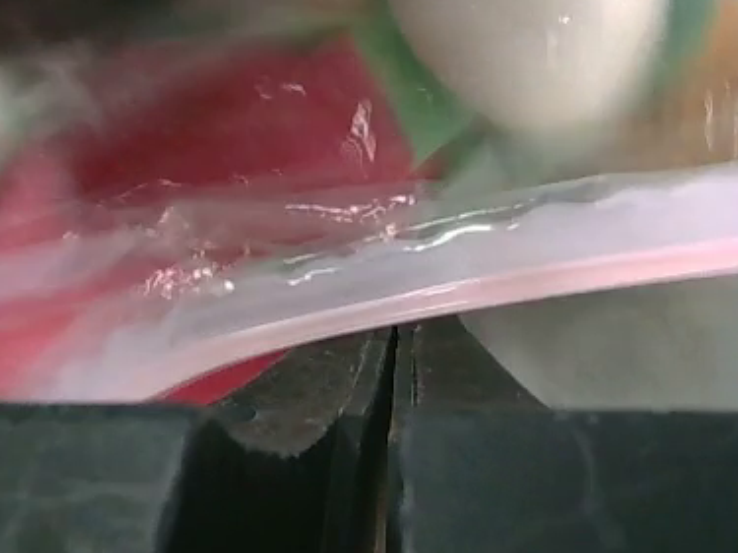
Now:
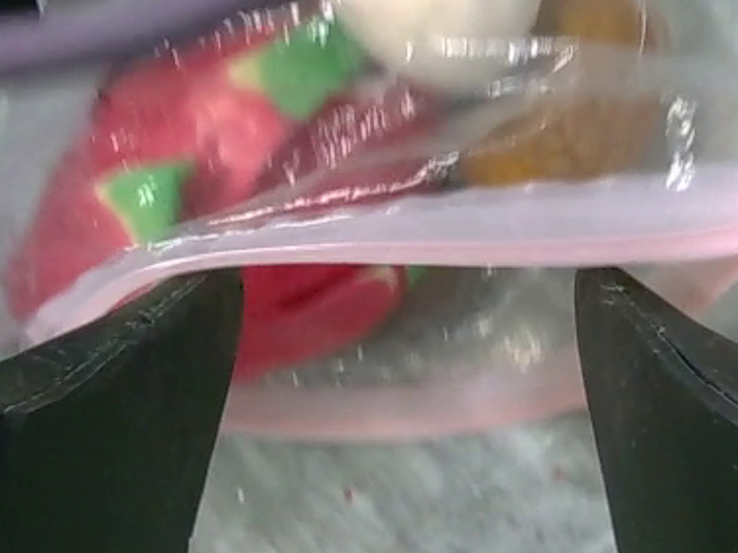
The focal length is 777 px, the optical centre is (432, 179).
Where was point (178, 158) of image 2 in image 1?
moved
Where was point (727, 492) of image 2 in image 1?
on the gripper
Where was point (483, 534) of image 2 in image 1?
out of view
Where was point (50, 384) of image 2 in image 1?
on the gripper
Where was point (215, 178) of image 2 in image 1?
moved
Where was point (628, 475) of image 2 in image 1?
on the gripper
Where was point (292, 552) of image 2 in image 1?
out of view
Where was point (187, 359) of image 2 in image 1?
on the gripper
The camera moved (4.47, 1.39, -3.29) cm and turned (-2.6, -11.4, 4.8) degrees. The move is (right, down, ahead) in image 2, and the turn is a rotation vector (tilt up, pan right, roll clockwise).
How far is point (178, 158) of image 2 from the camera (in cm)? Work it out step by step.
In image 1: it moved, so can't triangulate
Depth ≈ 16.5 cm
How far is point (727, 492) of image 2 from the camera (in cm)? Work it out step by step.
In image 1: it moves with the camera, so can't triangulate
Depth ≈ 7.2 cm
